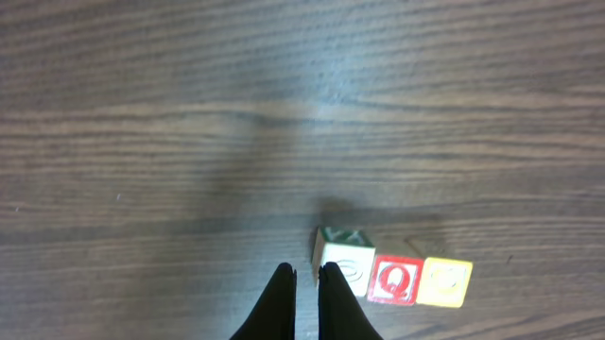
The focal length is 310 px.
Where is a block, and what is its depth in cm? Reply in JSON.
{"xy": [446, 273], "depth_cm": 18.2}
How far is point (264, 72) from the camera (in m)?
0.186
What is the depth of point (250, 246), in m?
0.203
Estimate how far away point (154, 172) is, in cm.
19.1
